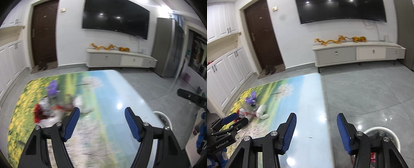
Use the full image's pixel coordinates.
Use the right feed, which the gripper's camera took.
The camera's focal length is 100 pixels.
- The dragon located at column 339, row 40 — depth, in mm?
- 1338 mm.
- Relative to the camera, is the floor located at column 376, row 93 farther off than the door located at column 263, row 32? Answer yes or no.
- No.
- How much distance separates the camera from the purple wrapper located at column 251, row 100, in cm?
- 39.5 cm.
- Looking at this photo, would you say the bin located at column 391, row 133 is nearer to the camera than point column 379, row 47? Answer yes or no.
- Yes.
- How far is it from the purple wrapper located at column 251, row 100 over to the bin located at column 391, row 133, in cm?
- 71.4 cm.
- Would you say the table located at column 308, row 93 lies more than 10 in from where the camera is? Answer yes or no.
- Yes.
